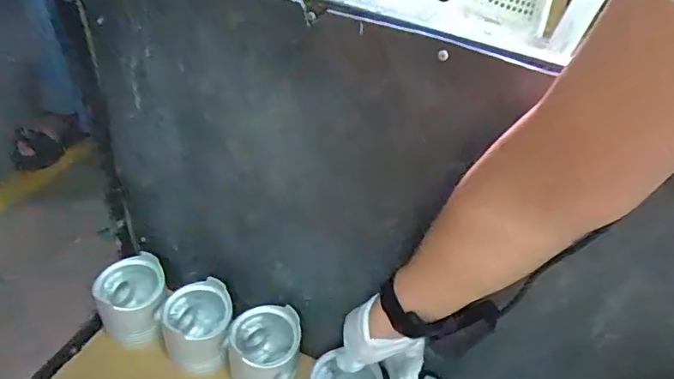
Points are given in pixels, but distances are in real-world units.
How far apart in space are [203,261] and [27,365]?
2.030 feet

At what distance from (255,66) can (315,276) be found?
264 mm

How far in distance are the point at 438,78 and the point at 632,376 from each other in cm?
34.4

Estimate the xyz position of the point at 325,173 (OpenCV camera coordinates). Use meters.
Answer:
(-0.011, -0.016, 0.508)

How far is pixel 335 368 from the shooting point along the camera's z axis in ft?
2.030

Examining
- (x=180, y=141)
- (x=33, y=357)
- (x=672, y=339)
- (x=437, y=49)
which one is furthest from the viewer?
(x=33, y=357)

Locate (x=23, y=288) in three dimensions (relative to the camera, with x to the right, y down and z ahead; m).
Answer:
(-0.618, 0.195, 1.022)

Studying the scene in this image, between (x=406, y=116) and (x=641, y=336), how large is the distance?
0.292 metres

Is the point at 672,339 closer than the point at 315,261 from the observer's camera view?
Yes

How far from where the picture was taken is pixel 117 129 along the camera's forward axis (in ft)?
1.886

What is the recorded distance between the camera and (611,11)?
0.242 metres

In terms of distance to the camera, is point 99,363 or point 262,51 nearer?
point 262,51

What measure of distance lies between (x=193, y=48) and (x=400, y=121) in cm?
20.2

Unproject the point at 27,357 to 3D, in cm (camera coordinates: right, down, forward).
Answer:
(-60.7, 32.8, 101.5)

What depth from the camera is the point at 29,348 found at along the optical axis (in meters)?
1.017

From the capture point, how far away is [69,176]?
45.94 inches

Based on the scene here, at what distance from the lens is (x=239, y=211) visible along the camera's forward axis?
594 millimetres

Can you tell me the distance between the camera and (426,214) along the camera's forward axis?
500mm

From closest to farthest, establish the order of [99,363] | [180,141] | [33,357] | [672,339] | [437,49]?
[437,49] → [672,339] → [180,141] → [99,363] → [33,357]

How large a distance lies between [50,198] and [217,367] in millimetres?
688

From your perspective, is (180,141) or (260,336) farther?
(260,336)

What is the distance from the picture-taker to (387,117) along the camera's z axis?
1.443 ft

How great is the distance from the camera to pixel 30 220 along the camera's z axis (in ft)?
3.504
